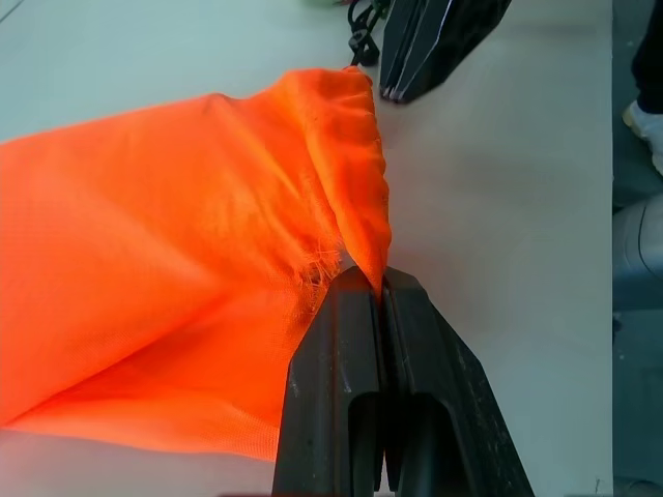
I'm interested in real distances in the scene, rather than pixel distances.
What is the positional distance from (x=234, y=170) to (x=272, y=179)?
0.014 meters

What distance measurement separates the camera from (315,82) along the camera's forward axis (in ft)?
0.379

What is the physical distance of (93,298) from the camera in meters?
0.122

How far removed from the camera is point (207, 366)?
0.367ft

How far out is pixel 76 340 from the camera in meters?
0.121

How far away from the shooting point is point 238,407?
0.103 metres

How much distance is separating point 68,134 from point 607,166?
0.604 ft

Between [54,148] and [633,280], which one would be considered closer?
[54,148]

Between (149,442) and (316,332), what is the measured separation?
68 mm

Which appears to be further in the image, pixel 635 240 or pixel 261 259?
pixel 635 240

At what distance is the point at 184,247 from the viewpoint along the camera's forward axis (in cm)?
11.6

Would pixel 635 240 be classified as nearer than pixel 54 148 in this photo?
No

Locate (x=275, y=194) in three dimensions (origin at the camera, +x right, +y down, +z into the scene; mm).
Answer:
(-15, -16, 112)

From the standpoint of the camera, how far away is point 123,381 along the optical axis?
118mm

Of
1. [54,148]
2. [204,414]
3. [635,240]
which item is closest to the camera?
[204,414]

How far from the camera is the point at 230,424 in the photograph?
4.00 inches

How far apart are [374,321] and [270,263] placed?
4.7 cm

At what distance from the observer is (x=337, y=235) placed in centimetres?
10.4

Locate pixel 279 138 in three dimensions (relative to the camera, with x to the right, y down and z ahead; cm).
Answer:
(-1.5, -3.2, 11.7)

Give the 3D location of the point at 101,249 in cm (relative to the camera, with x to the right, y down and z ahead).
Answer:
(-7.0, -0.1, 12.5)

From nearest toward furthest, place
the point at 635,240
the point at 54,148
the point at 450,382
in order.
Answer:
the point at 450,382, the point at 54,148, the point at 635,240

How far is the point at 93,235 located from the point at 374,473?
0.358 feet
